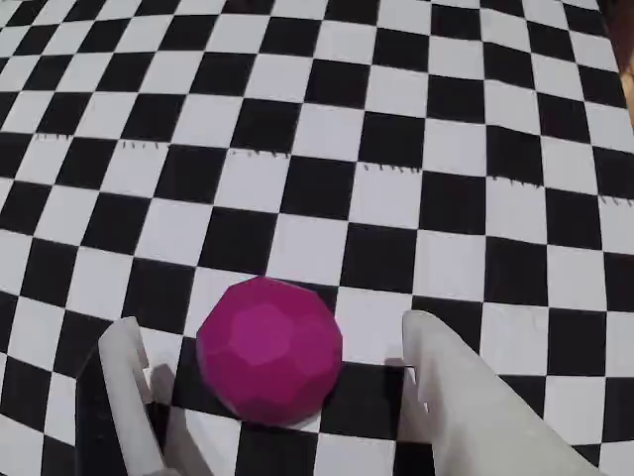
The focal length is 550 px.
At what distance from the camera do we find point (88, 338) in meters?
0.136

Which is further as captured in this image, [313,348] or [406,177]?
[406,177]

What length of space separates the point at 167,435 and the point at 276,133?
0.097 meters

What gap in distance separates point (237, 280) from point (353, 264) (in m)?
0.032

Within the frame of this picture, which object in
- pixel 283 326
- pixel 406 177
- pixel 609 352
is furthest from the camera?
pixel 406 177

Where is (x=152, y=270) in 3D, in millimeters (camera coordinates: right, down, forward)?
(-58, 10, 146)

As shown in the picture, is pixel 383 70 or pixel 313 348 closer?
pixel 313 348

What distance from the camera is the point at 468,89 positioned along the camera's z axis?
0.177 metres

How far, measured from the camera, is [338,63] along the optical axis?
0.179 meters

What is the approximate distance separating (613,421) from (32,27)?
0.274m

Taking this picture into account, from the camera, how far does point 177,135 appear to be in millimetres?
165

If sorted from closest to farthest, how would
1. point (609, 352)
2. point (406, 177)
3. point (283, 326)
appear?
point (283, 326) → point (609, 352) → point (406, 177)

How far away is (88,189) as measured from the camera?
0.508 ft

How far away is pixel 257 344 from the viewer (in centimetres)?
10.7

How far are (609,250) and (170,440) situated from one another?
14.0 cm

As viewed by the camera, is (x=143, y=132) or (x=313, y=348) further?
(x=143, y=132)

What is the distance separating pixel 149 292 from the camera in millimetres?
143

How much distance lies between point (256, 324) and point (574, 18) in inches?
7.26

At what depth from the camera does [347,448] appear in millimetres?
128

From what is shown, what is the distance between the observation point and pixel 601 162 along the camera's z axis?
0.551 feet

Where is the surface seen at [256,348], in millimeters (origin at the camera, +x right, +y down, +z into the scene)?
(-20, 23, 107)

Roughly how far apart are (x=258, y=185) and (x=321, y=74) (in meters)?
0.047

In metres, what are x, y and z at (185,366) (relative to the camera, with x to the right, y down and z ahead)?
(-0.045, 0.035, 0.135)
